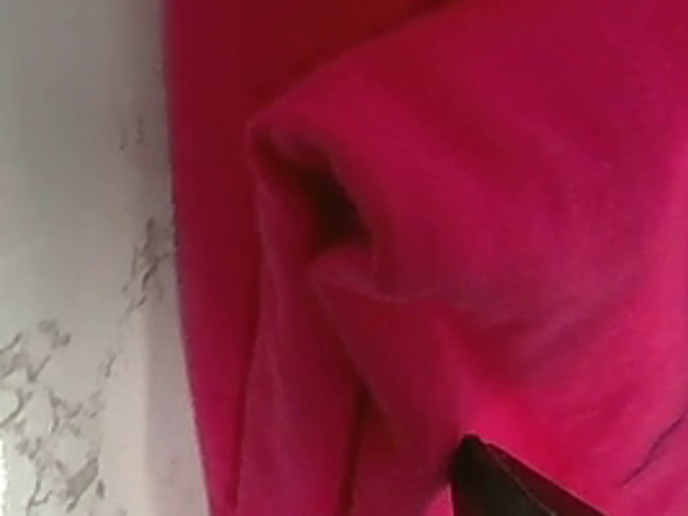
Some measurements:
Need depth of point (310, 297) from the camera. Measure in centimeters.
Roughly 13.0 centimeters.
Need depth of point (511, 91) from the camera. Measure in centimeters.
Roughly 12.4 centimeters.
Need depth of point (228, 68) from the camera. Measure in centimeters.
Roughly 12.6 centimeters.
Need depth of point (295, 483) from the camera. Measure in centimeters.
Roughly 15.2 centimeters.
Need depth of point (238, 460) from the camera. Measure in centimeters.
Roughly 15.9 centimeters.
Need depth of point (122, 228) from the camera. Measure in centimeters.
Roughly 14.3 centimeters.
